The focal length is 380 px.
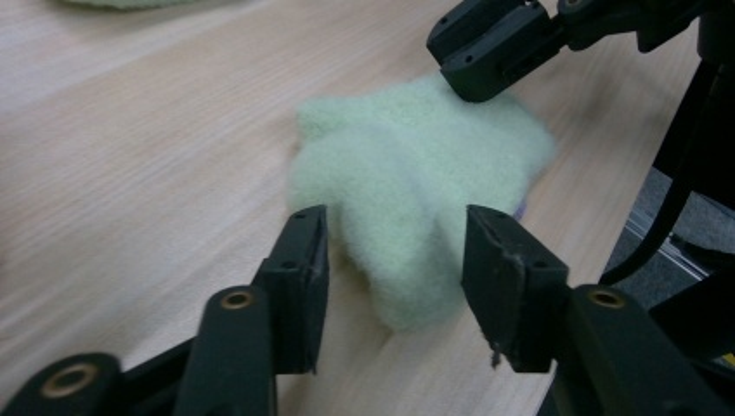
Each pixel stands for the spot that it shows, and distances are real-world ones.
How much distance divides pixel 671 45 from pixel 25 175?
35.3cm

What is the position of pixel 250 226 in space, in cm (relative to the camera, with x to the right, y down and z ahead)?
(-3.9, 0.6, 12.4)

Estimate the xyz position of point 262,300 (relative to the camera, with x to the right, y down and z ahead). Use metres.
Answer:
(-0.018, 0.016, 0.063)

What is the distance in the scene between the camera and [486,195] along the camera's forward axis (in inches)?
4.62

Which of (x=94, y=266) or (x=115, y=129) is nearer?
(x=94, y=266)

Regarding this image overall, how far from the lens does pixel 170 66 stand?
0.149 m

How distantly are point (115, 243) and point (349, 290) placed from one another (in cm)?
7.2

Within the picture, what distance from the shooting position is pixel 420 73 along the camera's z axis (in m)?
0.180

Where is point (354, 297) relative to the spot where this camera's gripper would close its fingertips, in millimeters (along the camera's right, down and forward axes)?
(-14, 21, 6)

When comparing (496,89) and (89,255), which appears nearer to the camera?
(89,255)

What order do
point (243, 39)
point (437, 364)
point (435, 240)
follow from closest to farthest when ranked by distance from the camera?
1. point (435, 240)
2. point (437, 364)
3. point (243, 39)

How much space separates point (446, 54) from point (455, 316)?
4.14 inches

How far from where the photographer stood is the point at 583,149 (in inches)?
7.08

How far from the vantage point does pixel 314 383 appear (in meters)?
0.105

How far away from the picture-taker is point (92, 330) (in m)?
0.099

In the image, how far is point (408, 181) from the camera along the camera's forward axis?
0.097 m

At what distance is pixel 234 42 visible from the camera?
16.3cm

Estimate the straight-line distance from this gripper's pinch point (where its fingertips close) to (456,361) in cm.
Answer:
4.4

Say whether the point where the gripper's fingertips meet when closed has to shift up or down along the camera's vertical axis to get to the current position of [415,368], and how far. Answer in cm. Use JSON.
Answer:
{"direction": "down", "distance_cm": 4.1}

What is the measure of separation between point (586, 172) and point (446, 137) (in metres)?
0.087

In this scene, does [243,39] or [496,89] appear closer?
[496,89]

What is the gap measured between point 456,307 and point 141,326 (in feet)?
0.301

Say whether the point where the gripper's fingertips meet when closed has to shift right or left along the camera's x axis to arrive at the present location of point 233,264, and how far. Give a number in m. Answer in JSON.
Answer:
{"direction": "left", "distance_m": 0.051}

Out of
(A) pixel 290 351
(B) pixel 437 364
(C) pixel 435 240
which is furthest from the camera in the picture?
(B) pixel 437 364

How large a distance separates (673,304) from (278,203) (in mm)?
361

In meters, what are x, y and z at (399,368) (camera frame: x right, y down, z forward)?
(0.010, 0.048, 0.112)

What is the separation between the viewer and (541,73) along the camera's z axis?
20.2cm
